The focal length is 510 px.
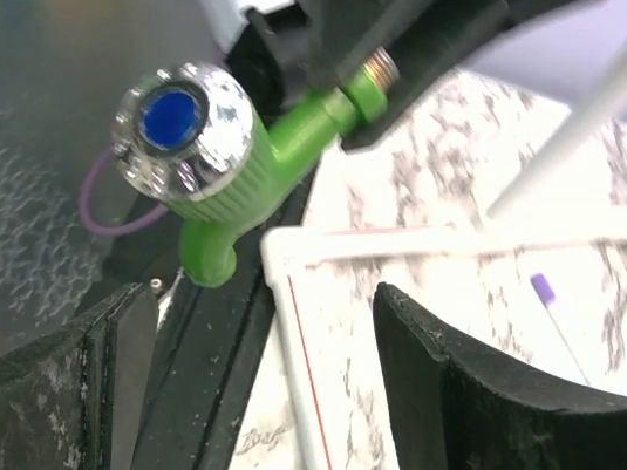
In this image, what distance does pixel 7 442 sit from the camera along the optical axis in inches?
2.61

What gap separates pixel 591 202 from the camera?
567 millimetres

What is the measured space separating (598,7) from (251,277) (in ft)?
1.736

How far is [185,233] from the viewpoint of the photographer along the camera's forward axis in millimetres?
174

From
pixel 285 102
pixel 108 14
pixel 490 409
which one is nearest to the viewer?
pixel 490 409

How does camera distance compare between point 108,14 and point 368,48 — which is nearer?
point 368,48

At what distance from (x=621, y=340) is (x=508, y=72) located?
1.277 ft

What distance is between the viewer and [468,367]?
0.284ft

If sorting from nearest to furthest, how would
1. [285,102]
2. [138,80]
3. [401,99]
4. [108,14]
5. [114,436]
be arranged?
[114,436] → [401,99] → [285,102] → [138,80] → [108,14]

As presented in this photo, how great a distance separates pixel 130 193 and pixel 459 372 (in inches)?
16.02

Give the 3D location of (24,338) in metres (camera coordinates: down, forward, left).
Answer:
(0.075, 0.355, 0.210)

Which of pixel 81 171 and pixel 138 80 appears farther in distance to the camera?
pixel 138 80

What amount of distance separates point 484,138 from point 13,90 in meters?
0.503

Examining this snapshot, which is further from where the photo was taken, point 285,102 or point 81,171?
point 81,171

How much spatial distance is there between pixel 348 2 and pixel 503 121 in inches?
19.57

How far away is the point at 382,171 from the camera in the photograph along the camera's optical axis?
52.7cm

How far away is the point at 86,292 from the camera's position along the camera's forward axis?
15.10 inches

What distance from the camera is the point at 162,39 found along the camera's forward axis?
0.566 meters

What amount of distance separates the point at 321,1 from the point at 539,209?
440 millimetres

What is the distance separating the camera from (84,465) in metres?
0.093

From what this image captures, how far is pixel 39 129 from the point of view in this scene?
0.460 metres

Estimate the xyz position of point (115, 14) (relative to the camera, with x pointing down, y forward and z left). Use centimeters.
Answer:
(-25.7, 57.4, 23.1)

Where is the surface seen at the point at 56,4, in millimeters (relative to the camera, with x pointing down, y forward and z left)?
(-268, 564, 298)
